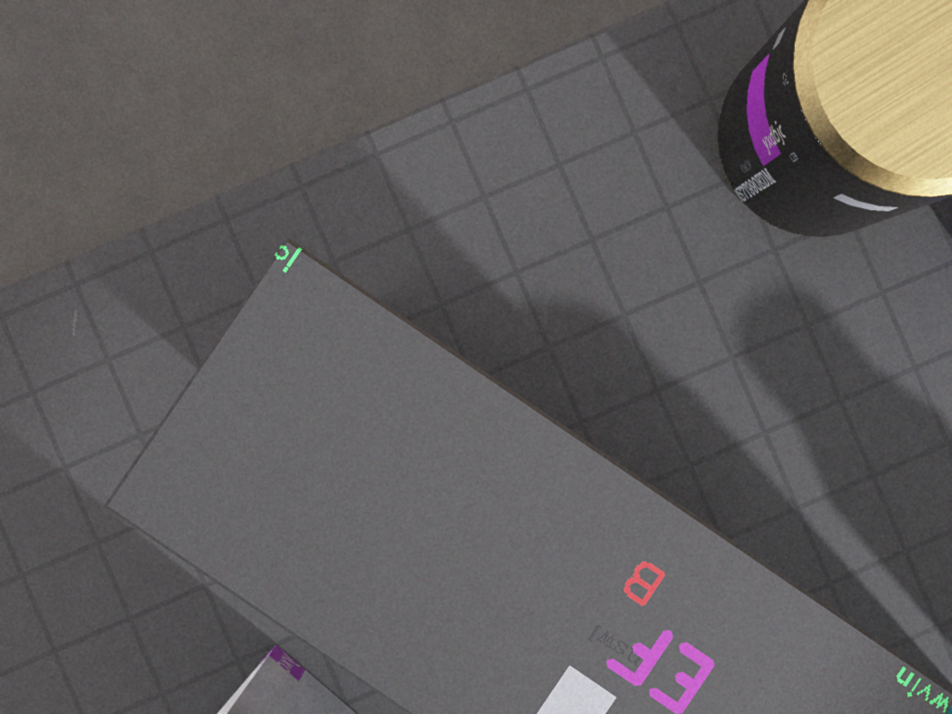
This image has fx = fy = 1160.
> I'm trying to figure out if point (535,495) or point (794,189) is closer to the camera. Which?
point (535,495)
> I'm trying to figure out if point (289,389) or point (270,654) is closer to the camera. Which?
point (289,389)
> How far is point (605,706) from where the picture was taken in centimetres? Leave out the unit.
22.6
